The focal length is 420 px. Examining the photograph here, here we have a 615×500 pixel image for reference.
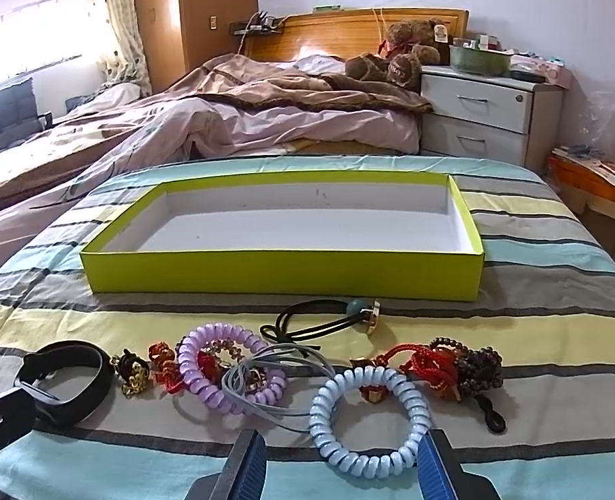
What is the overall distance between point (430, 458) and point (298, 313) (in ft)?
0.511

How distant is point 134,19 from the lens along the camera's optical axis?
245.6cm

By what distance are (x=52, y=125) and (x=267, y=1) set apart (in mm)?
1523

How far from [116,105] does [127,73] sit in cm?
36.8

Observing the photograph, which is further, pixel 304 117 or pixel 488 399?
pixel 304 117

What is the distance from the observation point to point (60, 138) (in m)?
1.479

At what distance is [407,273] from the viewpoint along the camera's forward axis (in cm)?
23.9

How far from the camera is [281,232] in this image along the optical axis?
0.336m

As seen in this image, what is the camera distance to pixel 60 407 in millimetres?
171

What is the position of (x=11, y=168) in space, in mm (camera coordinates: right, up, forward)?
(-1023, 342, 1160)

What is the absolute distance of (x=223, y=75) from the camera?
202.2cm

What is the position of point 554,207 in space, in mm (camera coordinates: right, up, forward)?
(249, 55, 373)

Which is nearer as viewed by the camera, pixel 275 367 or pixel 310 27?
pixel 275 367

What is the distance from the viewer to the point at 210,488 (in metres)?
0.082

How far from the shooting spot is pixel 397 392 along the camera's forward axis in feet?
0.568

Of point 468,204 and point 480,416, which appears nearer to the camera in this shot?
point 480,416

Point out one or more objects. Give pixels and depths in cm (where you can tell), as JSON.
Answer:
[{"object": "pale blue coil tie", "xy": [370, 421]}, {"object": "lime-green shallow cardboard box", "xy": [285, 276], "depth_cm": 25.3}, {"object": "lilac coil tie", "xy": [207, 364]}]

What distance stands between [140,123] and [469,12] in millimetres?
1381
